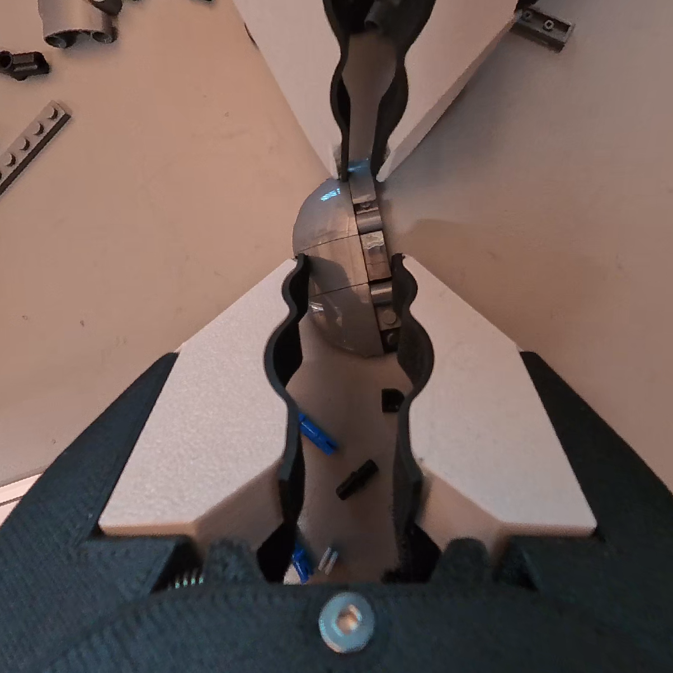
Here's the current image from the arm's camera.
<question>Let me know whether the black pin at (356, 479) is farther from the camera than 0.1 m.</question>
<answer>Yes</answer>
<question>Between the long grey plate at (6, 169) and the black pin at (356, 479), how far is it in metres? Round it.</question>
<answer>The distance is about 0.17 m.</answer>
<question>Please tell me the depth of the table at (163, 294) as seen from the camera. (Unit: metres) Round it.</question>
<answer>Close to 0.17 m.</answer>
